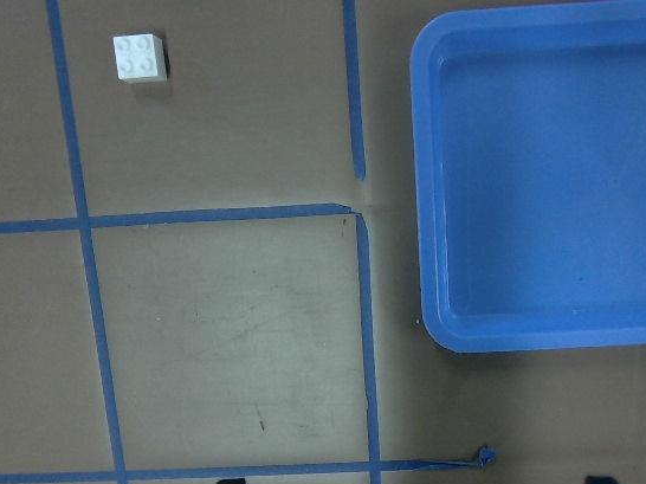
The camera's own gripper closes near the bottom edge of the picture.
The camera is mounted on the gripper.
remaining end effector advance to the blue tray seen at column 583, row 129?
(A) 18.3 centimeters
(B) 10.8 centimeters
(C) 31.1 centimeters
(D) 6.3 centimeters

(C)

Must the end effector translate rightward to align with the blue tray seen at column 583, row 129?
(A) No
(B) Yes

(B)

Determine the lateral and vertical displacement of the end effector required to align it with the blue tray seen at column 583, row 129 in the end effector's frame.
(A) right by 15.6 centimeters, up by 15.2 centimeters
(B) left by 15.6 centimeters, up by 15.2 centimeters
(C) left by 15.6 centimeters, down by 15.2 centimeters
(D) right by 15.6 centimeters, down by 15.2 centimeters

(A)

